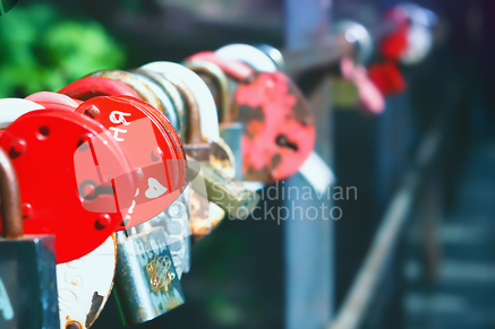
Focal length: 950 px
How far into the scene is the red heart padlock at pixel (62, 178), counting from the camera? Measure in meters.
0.442

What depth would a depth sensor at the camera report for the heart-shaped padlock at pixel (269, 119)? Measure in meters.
0.753

